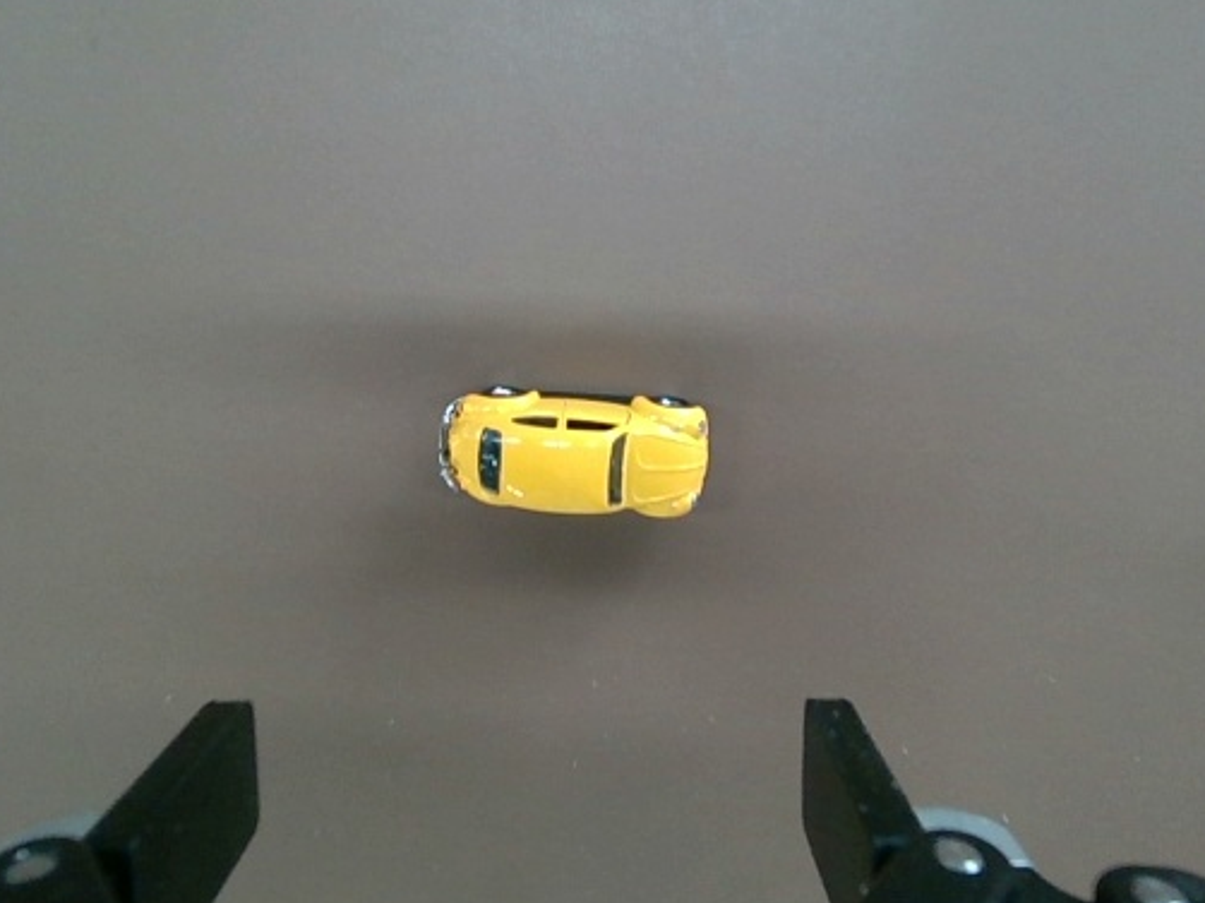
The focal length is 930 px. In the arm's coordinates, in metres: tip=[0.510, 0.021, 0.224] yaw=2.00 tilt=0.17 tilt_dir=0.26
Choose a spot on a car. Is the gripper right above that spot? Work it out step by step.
Car: pixel (577, 455)
Spot straight below the gripper: (581, 371)
Gap right in the picture ≈ 0.000 m
Gap up in the picture ≈ -0.024 m
Picture right, in the arm's axes = (cos(yaw), sin(yaw)) = (cos(2.00), sin(2.00)) = (-0.416, 0.909)
Picture up, in the arm's axes = (-sin(yaw), cos(yaw)) = (-0.909, -0.416)
Move = gap right * picture right + gap up * picture up = 0.000 * (-0.416, 0.909) + (-0.024) * (-0.909, -0.416) = (0.022, 0.010) m
Target = tip + move = (0.510, 0.021) + (0.022, 0.010) = (0.532, 0.031) m
Distance to move = sqrt(0.022^2 + 0.010^2) = 0.024 m
Lined up (within 0.02 m)? 0.024 >= 0.02, so no
